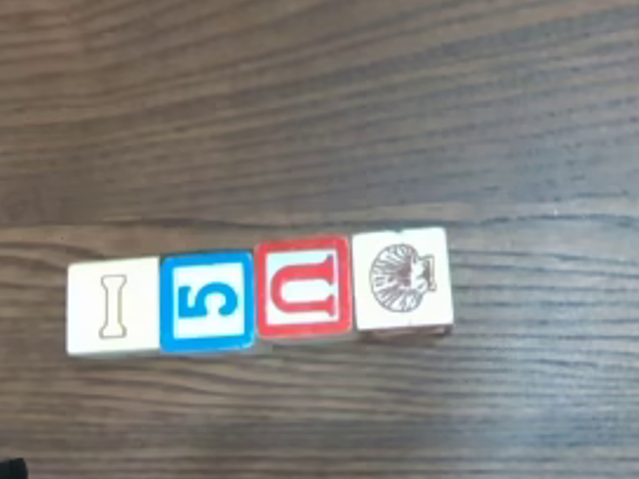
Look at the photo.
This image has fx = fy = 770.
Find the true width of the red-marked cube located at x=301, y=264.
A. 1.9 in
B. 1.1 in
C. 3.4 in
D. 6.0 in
B
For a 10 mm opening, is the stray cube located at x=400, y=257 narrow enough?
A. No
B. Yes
A
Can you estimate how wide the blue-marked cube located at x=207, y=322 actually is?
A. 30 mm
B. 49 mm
A
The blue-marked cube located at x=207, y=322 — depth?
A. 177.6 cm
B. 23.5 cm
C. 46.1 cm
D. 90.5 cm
B
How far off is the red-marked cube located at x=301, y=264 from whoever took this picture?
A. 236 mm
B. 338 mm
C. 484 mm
A
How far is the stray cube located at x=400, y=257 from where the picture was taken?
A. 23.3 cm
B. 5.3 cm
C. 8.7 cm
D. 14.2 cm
A
